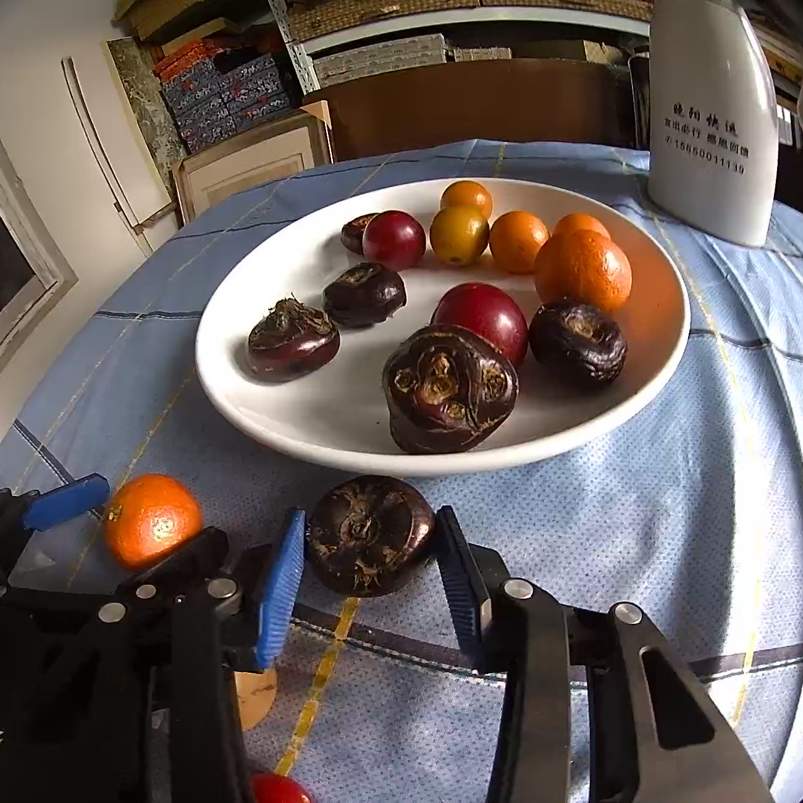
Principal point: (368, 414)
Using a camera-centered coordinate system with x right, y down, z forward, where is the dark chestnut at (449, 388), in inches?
(0.9, -0.4, 4.5)
